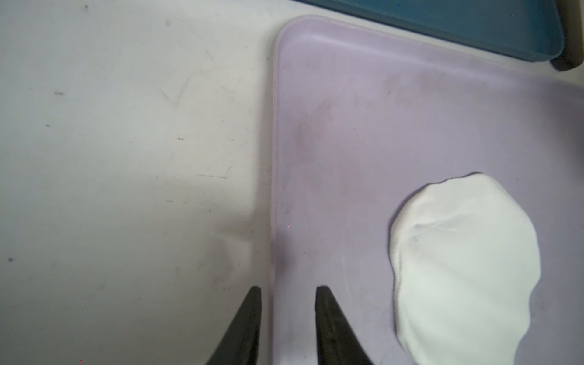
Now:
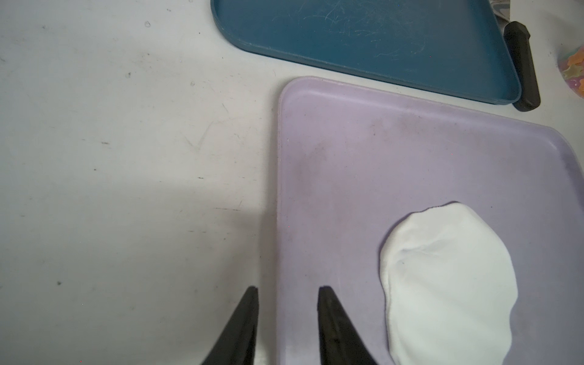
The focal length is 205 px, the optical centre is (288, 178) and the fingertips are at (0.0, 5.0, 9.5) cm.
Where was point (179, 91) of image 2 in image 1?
[151, 32]
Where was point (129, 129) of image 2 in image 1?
[89, 76]
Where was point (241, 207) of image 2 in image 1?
[230, 174]
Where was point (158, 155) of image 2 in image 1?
[127, 111]
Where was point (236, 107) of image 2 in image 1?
[223, 54]
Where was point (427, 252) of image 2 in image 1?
[443, 228]
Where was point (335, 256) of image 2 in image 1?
[339, 231]
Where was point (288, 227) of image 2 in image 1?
[285, 199]
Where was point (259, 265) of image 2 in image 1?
[251, 241]
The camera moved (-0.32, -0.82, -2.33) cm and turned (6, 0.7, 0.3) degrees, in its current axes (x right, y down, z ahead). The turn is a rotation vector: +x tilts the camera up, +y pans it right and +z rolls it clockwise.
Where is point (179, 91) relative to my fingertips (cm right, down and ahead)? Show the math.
In image 1: (151, 32)
Lens distortion: small
Without the rotation = (151, 32) rotated by (-6, -0.7, -0.3) degrees = (156, 62)
Parallax in y = 62 - 91 = -29 px
Pixels from centre = 62 - 178 = -116 px
Depth = (focal length · move down - pixels from centre · move ahead) / parallax = (205 · (-0.82) - (-116) · (-2.33)) / (-29) = (-168.1 - 270.28) / (-29) = -438.38 / (-29) = 15.1 cm
Right of the camera ≈ -8.0 cm
Down from the camera ≈ -6.0 cm
From the fingertips = (right, down, depth) - fingertips = (-8.0, -6.0, 15.1) - (0.0, 5.0, 9.5) = (-8.0, -11.0, 5.6) cm
Would closing now pinch that exact spot? no
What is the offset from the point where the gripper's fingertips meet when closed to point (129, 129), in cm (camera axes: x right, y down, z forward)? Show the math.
In image 1: (89, 76)
Lens distortion: small
Without the rotation = (89, 76) rotated by (-6, -0.7, -0.3) degrees = (93, 102)
Parallax in x = 93 - 129 = -36 px
Pixels from centre = 93 - 288 = -195 px
Depth = (focal length · move right - pixels from centre · move ahead) / parallax = (205 · (-0.32) - (-195) · (-2.33)) / (-36) = (-65.6 - 454.35) / (-36) = -519.95 / (-36) = 14.4 cm
Right of the camera ≈ -11.2 cm
Down from the camera ≈ -3.2 cm
From the fingertips = (right, down, depth) - fingertips = (-11.2, -3.2, 14.4) - (0.0, 5.0, 9.5) = (-11.2, -8.2, 4.9) cm
Would closing now pinch that exact spot? no
